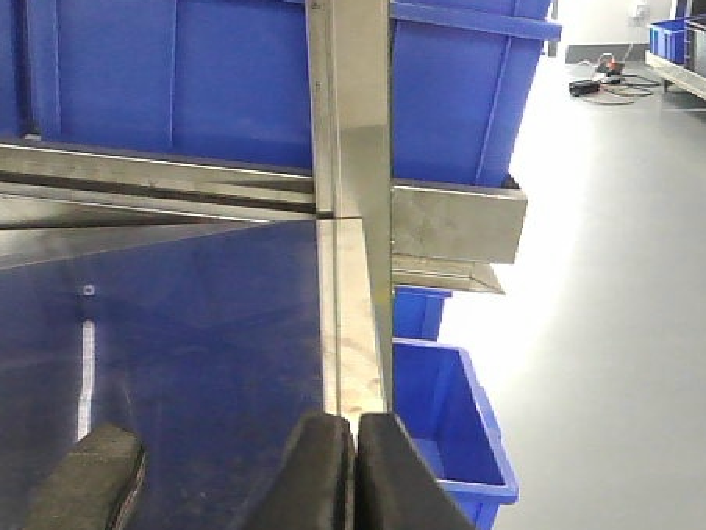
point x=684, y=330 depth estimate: 2.05 m
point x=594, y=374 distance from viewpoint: 1.89 m
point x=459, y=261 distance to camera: 0.73 m
